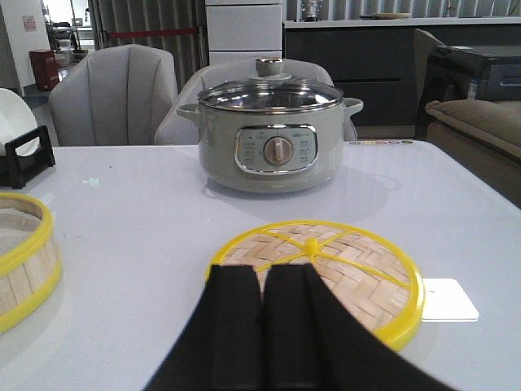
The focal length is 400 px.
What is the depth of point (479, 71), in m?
1.661
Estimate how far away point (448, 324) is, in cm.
36.8
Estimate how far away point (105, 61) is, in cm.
153.5
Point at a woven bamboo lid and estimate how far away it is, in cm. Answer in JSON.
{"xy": [369, 274], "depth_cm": 38.7}
